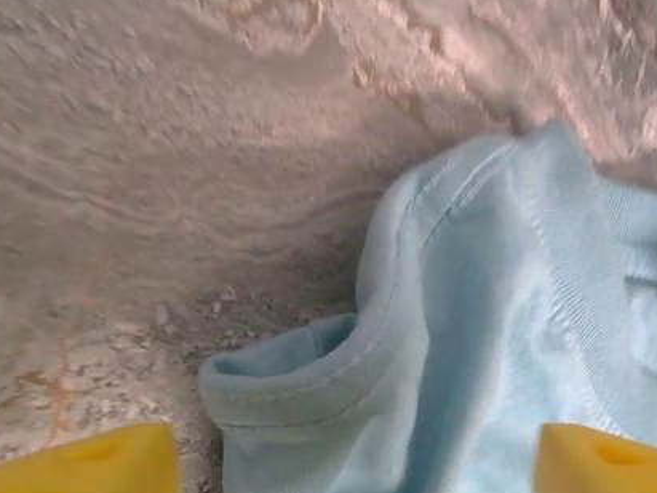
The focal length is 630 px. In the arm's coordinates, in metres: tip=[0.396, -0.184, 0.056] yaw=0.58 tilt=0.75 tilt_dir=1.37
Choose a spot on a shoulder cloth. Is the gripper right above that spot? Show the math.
Shoulder cloth: at (465, 367)
Spot straight below the gripper: (271, 419)
Gap right in the image ≈ 0.040 m
Gap up in the image ≈ 0.007 m
Image right, in the arm's axes = (cos(yaw), sin(yaw)) = (cos(0.58), sin(0.58)) = (0.836, 0.548)
Image up, in the arm's axes = (-sin(yaw), cos(yaw)) = (-0.548, 0.836)
Move = gap right × image right + gap up × image up = 0.040 × (0.836, 0.548) + 0.007 × (-0.548, 0.836) = (0.030, 0.028) m
Target = tip + move = (0.396, -0.184) + (0.030, 0.028) = (0.426, -0.156) m
Length of the move = √(0.030² + 0.028²) = 0.041 m
Lined up (within 0.02 m)? 0.041 ≥ 0.02, so no
